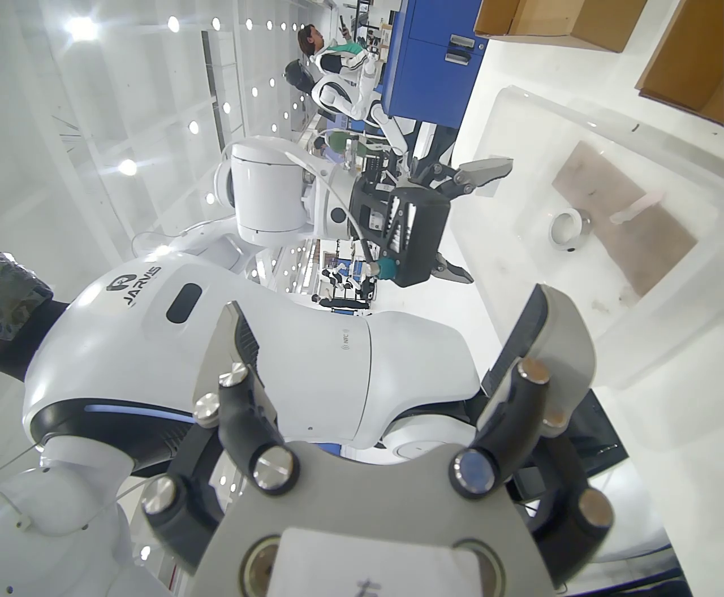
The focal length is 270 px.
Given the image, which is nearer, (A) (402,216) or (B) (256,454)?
(B) (256,454)

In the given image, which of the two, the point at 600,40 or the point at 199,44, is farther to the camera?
the point at 199,44

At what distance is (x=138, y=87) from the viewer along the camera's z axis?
2942 millimetres

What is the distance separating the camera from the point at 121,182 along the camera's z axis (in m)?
3.02

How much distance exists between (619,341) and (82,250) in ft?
13.94

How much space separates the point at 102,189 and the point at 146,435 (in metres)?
3.98

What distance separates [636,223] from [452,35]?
1321mm

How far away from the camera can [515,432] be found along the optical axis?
0.205 ft

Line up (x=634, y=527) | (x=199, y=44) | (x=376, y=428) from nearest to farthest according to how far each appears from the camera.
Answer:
(x=634, y=527) → (x=376, y=428) → (x=199, y=44)

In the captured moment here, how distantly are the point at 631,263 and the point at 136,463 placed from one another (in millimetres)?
583

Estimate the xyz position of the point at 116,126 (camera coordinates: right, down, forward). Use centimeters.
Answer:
(-293.4, -182.4, 281.6)

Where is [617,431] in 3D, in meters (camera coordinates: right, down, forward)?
(0.228, 0.135, 0.239)

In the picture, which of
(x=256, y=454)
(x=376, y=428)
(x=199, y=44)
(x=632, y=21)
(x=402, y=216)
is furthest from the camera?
(x=199, y=44)

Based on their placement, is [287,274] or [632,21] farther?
[287,274]

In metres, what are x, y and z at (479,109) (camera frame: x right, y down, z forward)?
(0.225, -0.367, 0.554)

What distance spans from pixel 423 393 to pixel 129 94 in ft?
14.79

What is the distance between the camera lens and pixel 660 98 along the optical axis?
0.594ft

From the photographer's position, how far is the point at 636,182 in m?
0.25

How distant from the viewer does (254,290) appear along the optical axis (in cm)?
42.9

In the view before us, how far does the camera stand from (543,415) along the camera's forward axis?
6.7 centimetres

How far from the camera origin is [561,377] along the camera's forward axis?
0.246 ft

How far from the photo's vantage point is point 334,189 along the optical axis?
0.851 feet

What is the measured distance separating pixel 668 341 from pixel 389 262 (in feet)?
0.78
